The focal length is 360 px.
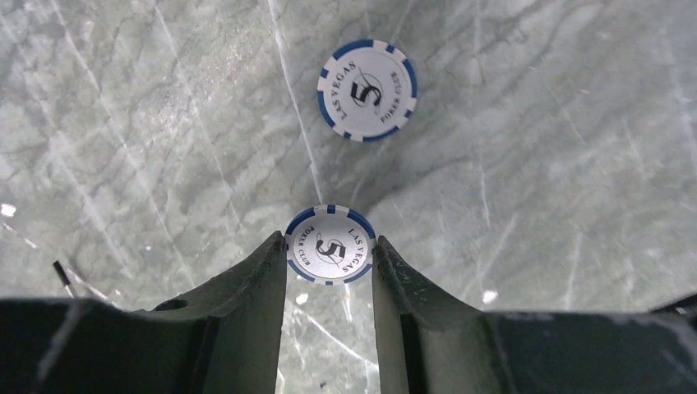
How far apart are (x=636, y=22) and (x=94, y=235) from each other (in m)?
0.25

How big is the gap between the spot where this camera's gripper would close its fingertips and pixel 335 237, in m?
0.003

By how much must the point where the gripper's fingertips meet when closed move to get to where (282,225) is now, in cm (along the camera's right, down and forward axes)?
(-2.5, -0.5, 2.2)

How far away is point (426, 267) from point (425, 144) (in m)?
0.07

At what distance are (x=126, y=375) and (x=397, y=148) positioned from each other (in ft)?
0.43

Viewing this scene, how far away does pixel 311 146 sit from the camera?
153mm

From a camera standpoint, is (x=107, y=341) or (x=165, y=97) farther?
(x=165, y=97)

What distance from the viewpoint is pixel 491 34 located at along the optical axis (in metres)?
0.14

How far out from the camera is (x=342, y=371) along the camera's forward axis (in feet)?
0.75

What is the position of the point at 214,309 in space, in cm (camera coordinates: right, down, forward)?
(-2.7, 2.2, 7.2)

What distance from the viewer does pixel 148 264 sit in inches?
7.03

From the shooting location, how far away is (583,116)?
15.4cm

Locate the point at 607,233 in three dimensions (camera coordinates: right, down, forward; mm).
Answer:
(138, 18, 186)

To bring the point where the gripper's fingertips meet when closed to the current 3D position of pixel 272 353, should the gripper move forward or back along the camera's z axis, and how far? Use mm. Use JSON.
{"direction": "back", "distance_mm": 41}

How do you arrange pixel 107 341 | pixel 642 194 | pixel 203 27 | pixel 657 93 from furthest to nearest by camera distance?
pixel 642 194
pixel 657 93
pixel 203 27
pixel 107 341

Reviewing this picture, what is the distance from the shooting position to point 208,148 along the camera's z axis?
0.15m

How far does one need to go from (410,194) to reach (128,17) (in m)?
0.13

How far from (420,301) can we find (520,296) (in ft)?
0.51

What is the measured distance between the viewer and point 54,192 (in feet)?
0.51

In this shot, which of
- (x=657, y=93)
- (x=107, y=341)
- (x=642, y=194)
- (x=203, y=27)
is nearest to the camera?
(x=107, y=341)

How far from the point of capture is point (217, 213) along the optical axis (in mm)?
167

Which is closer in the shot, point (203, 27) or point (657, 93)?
point (203, 27)

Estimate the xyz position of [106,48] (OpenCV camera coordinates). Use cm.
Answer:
(-8.9, -5.6, 13.0)

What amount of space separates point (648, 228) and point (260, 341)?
0.21m

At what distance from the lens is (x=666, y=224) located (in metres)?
0.18

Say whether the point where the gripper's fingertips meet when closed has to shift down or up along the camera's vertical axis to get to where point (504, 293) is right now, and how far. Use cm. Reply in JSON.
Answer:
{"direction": "down", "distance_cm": 3.7}

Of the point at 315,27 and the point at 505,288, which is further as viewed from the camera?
the point at 505,288
